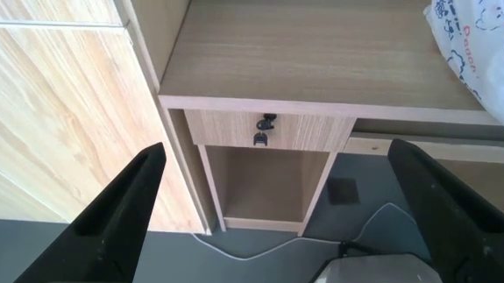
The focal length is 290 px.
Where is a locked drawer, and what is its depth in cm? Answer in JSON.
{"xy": [310, 132], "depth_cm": 50.9}
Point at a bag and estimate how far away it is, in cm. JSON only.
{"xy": [479, 26], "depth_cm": 37.2}
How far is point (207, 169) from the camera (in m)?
0.670
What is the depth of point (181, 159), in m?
0.606
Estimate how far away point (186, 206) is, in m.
0.786
